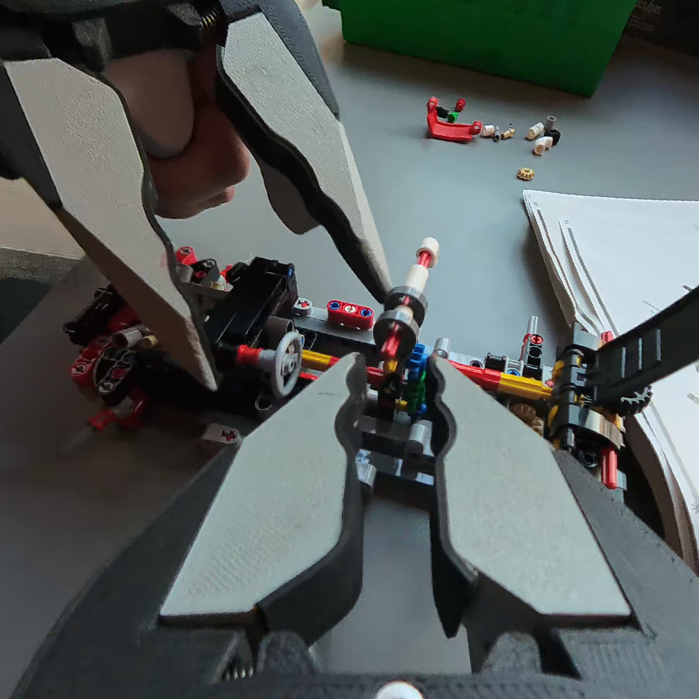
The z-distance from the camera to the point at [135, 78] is 17.4 cm.
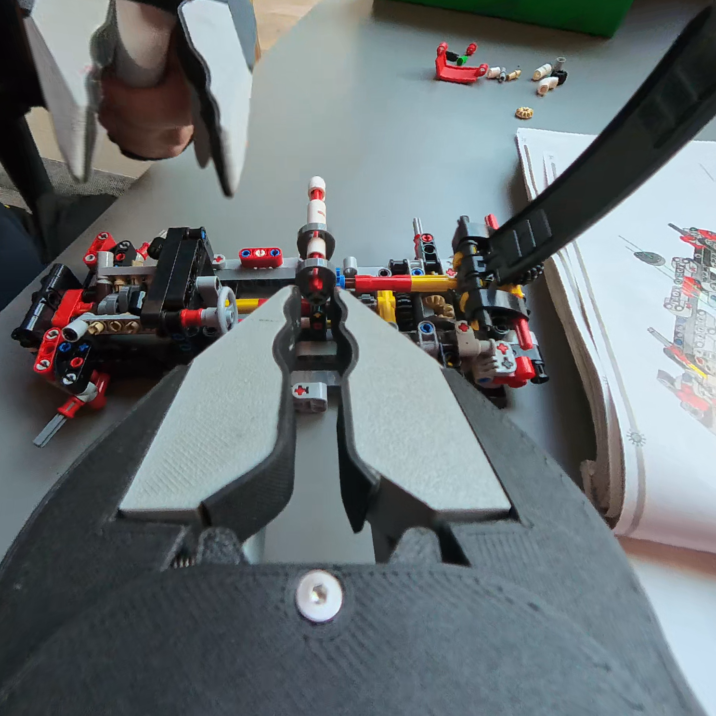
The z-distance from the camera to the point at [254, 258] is 17.8 cm.
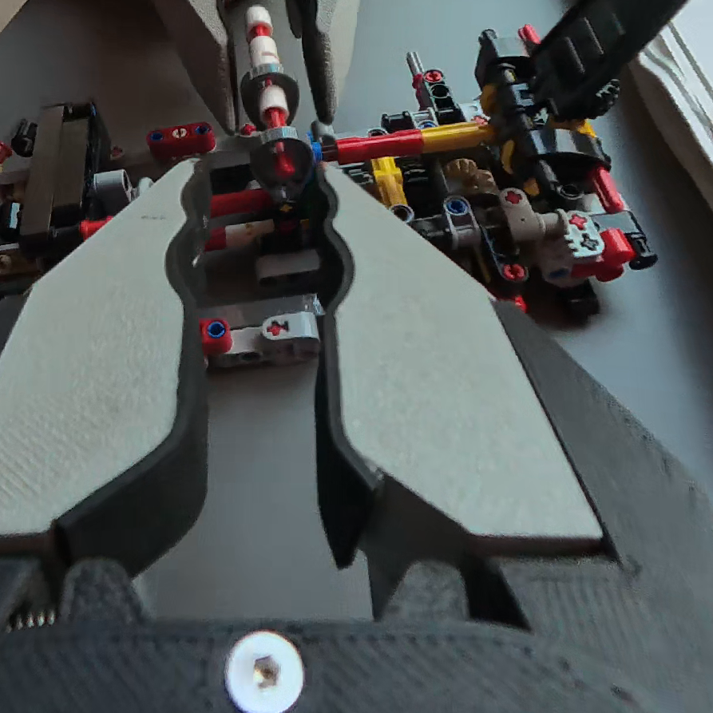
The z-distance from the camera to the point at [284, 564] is 16.9 cm.
